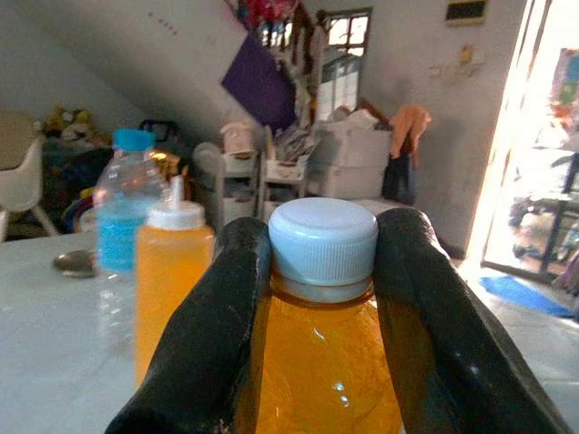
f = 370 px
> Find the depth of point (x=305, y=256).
84mm.
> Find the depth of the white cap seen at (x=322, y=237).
83mm.
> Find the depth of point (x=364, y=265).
87mm.
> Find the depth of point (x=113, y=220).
327mm.
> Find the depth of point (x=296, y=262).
86mm.
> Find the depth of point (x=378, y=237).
91mm.
